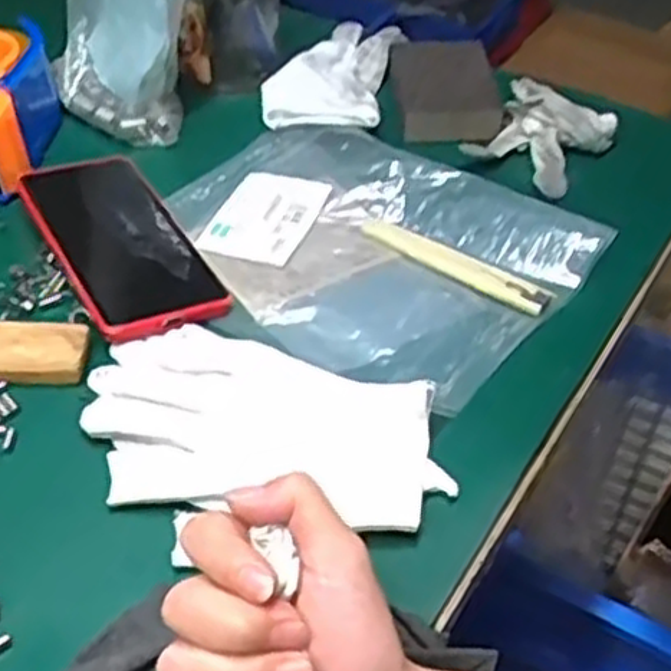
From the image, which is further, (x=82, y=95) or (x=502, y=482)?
(x=82, y=95)

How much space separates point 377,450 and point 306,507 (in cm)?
11.7

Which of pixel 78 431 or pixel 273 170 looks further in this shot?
pixel 273 170

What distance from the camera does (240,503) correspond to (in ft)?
1.063

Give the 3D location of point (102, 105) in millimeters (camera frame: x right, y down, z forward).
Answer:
(-154, -152, 625)

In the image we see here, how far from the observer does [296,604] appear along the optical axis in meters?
0.311

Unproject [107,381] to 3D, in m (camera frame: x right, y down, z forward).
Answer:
(-0.116, 0.023, 0.472)

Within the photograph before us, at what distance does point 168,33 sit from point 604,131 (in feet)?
0.931

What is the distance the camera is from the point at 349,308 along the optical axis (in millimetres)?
518

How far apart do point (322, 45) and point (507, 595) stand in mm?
414

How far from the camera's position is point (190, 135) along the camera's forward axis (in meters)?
0.616

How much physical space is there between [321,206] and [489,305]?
0.121m

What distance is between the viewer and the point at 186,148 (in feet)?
2.012

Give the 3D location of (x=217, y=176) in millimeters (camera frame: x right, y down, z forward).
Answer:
(-74, -100, 591)

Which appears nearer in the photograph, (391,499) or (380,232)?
(391,499)

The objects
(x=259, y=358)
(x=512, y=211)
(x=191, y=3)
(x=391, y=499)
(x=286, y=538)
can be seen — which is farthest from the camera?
(x=191, y=3)

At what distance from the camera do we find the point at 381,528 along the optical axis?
16.13 inches

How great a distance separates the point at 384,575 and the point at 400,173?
259 mm

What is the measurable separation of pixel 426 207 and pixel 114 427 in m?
0.232

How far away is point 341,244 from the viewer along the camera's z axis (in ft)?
1.831

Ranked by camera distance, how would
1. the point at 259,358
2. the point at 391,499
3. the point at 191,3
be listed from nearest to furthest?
the point at 391,499, the point at 259,358, the point at 191,3

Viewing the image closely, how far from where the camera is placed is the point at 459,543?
415 mm

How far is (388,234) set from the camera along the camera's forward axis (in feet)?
1.818
